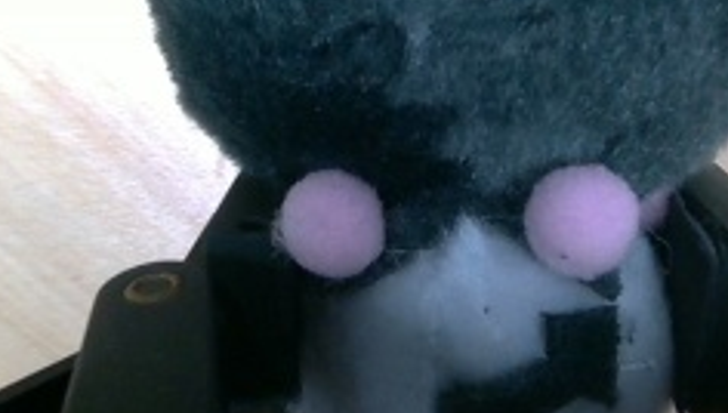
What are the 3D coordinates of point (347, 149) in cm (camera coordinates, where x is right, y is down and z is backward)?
(-0.2, -0.6, -7.0)

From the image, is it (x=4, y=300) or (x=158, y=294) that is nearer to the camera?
(x=158, y=294)

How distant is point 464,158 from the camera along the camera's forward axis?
0.228 ft

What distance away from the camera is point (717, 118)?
70 mm

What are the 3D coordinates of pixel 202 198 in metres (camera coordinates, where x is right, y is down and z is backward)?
(-0.032, -0.002, -0.136)

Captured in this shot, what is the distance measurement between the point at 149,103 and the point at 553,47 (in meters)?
0.09

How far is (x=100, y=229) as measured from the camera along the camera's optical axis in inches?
5.52

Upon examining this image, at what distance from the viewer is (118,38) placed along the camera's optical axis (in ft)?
0.42

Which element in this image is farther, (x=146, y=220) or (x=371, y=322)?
(x=146, y=220)

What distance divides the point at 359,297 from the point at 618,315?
0.03 m

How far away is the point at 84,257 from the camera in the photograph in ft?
0.47

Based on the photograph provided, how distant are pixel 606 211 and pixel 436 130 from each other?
1.9 centimetres

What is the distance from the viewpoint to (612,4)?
6.2cm

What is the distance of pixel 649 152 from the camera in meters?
0.07

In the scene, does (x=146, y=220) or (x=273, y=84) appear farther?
(x=146, y=220)

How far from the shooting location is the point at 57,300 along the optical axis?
14.6 cm
